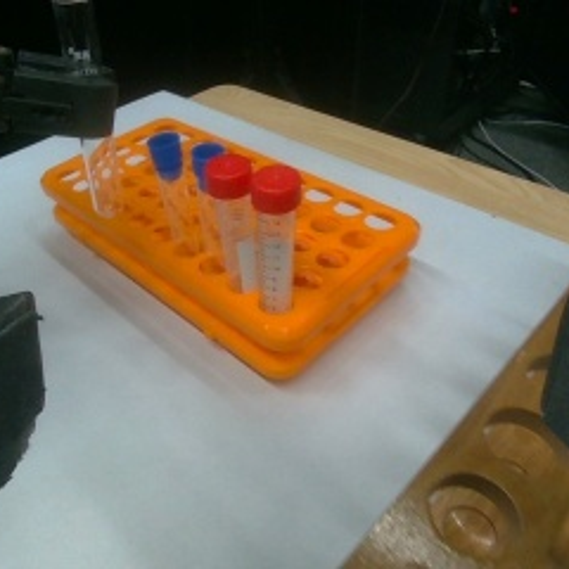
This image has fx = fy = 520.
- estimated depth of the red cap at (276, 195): 7.9 inches.
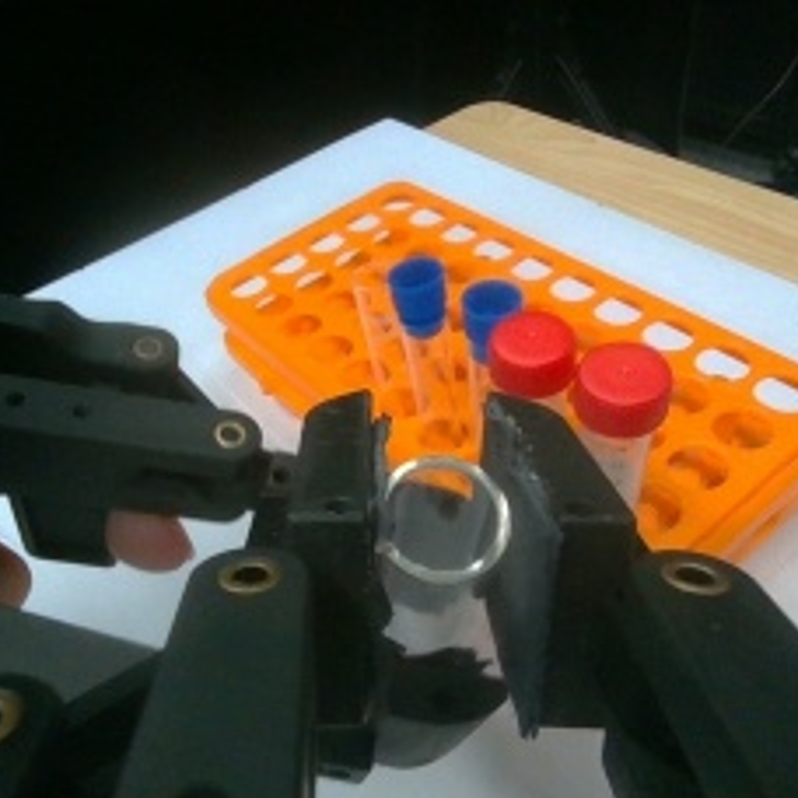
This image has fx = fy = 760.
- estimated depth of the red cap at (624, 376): 6.5 inches.
